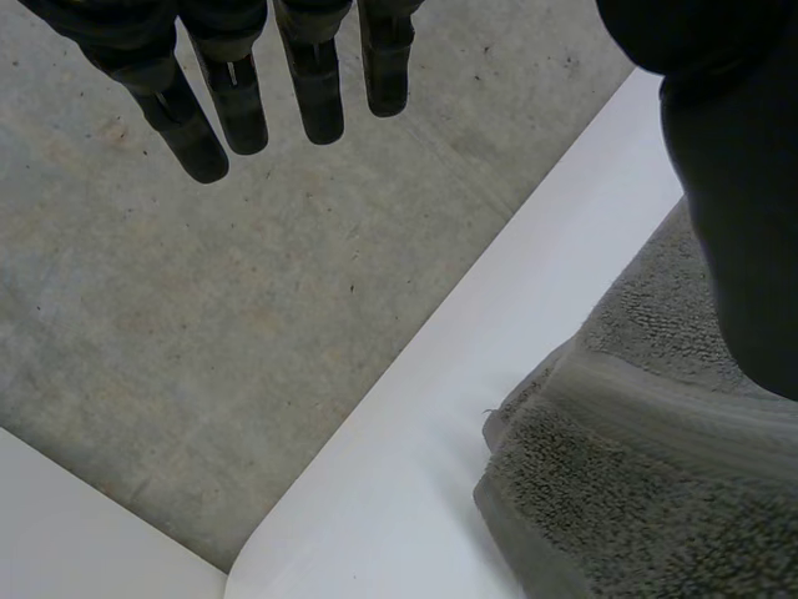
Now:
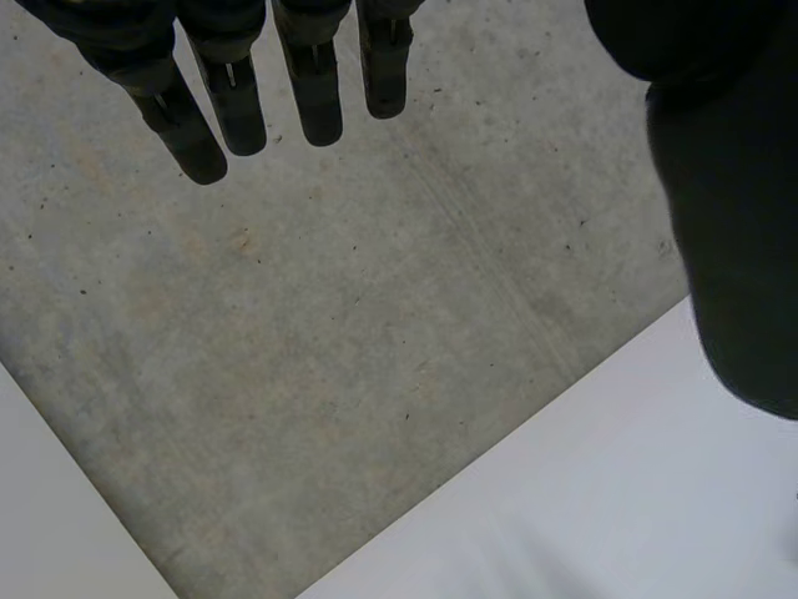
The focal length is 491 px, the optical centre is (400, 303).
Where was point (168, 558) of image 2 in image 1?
[134, 494]
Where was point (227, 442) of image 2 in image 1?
[165, 359]
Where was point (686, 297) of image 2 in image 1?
[601, 110]
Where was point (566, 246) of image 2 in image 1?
[475, 77]
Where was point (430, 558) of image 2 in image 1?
[408, 407]
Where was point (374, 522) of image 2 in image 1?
[344, 402]
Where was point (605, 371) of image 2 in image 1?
[538, 196]
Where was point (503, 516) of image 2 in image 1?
[470, 344]
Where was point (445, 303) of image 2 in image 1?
[364, 160]
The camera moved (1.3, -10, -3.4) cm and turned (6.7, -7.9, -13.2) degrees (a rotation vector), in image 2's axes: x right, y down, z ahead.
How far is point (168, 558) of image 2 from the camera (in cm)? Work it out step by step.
In image 1: (134, 494)
Lens distortion: small
With the camera's turn undone = (134, 494) rotated by (-6.7, 7.9, 13.2) degrees = (165, 489)
Shift in y = 489 − 558 = -69 px
Pixels from centre = 489 − 303 = 186 px
Depth = (focal length × move down − pixels from centre × move ahead) / shift = (491 × (-10) − 186 × (-3.4)) / (-69) = (-4910 − (-632.4)) / (-69) = -4277.6 / (-69) = 62.0 cm
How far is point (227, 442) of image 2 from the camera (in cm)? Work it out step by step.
In image 1: (165, 359)
Lens distortion: small
With the camera's turn undone = (165, 359) rotated by (-6.7, 7.9, 13.2) degrees = (228, 367)
Shift in y = 367 − 442 = -75 px
Pixels from centre = 367 − 303 = 64 px
Depth = (focal length × move down − pixels from centre × move ahead) / shift = (491 × (-10) − 64 × (-3.4)) / (-75) = (-4910 − (-217.6)) / (-75) = -4692.4 / (-75) = 62.6 cm
